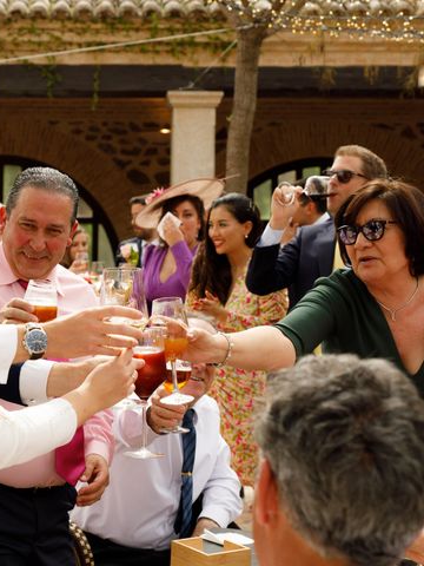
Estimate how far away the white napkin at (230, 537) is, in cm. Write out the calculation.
Endpoints: (199, 536), (252, 538)
Actual span ≈ 14.2 cm
Span in pixels = √((252 − 199)² + (538 − 536)²) = 53 px
Focal length ≈ 1000 px
Depth = focal length × actual span / span in pixels = 1000 × 14.2 / 53 = 267.9 cm
